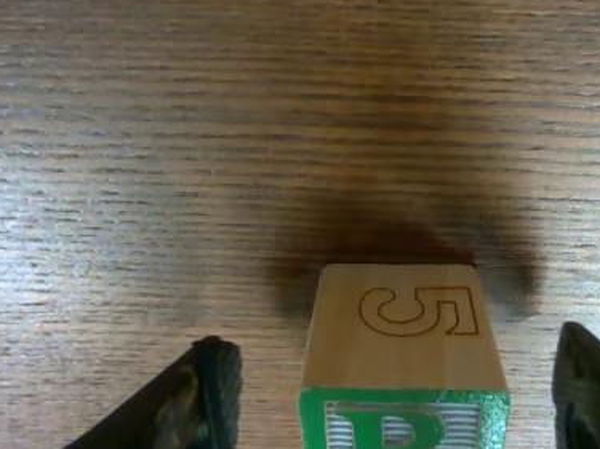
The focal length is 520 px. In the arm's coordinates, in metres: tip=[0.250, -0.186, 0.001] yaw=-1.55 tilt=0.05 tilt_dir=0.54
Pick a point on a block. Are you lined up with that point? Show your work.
Block: pixel (404, 395)
Going straight down, the gripper lands at: (373, 363)
Offset right in the picture ≈ 0.004 m
Offset up in the picture ≈ 0.011 m, after correcting for the viewing angle (in raw pixels, the point is below the landing spot)
Picture right, in the arm's axes = (cos(yaw), sin(yaw)) = (cos(-1.55), sin(-1.55)) = (0.021, -1.000)
Picture up, in the arm's axes = (-sin(yaw), cos(yaw)) = (1.000, 0.021)
Move = offset right * picture right + offset up * picture up = 0.004 * (0.021, -1.000) + 0.011 * (1.000, 0.021) = (0.011, -0.004) m
Goal = tip + move = (0.250, -0.186) + (0.011, -0.004) = (0.261, -0.190) m
Length of the move = sqrt(0.011^2 + (-0.004)^2) = 0.012 m
Lined up (within 0.02 m)? 0.012 < 0.02, so yes
